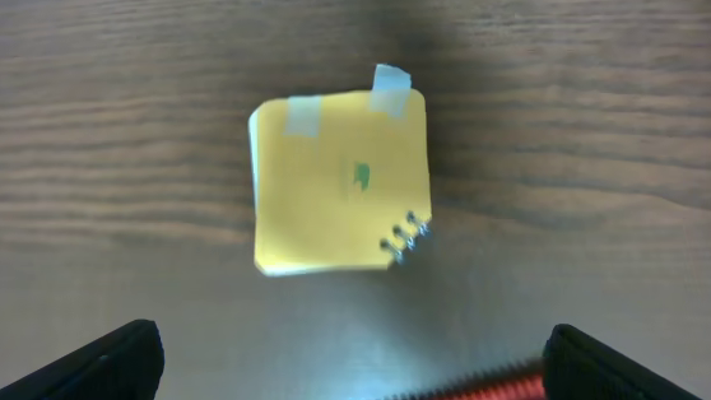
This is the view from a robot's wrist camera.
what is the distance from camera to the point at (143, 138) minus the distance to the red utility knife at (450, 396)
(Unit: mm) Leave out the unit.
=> 31
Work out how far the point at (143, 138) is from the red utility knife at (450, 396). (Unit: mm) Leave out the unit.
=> 202
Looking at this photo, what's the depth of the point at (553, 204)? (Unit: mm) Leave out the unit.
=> 195
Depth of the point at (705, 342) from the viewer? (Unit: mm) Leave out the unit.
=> 182
